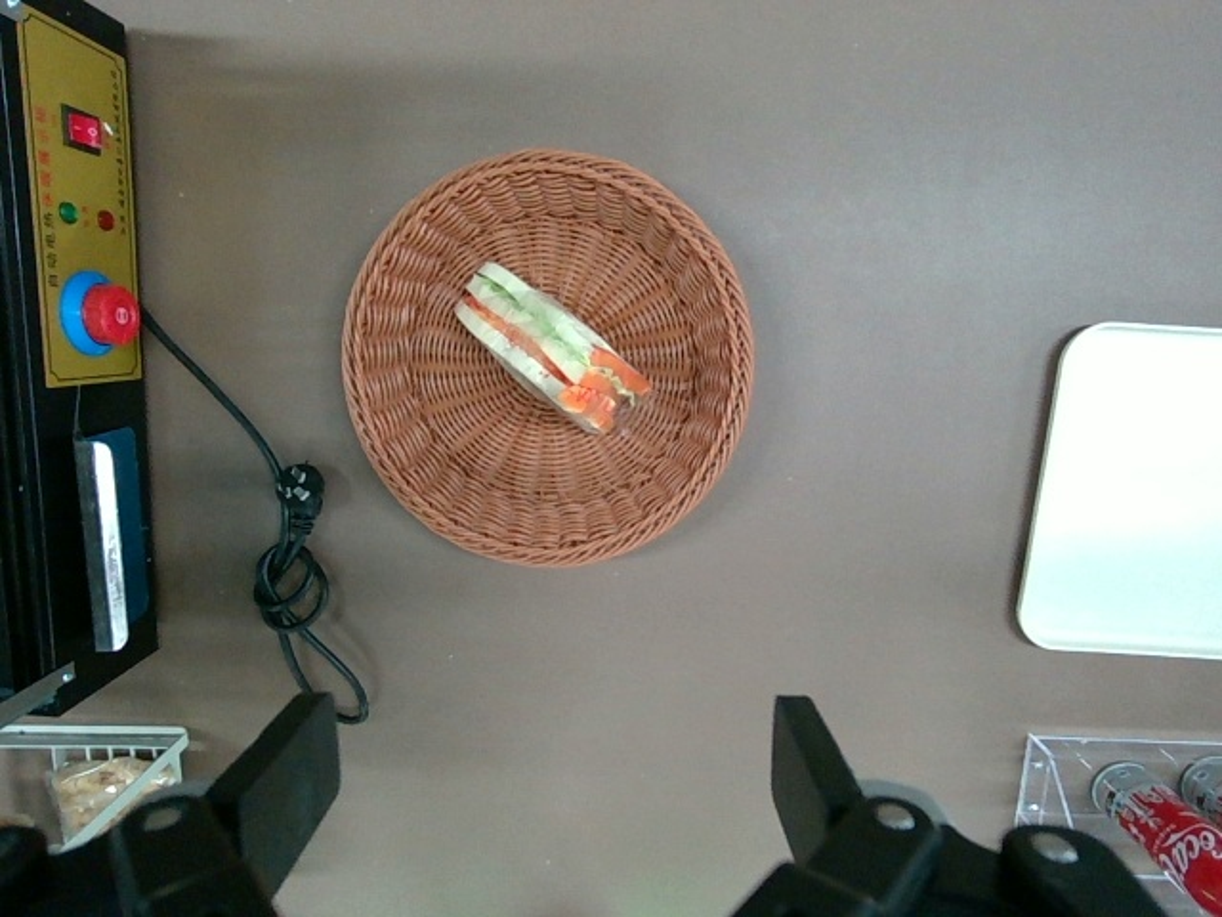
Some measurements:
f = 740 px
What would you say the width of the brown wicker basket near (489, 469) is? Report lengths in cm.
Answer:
29.2 centimeters
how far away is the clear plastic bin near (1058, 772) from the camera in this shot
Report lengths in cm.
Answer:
63.0 centimeters
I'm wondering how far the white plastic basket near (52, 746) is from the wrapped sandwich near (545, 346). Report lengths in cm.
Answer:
55.7 centimeters
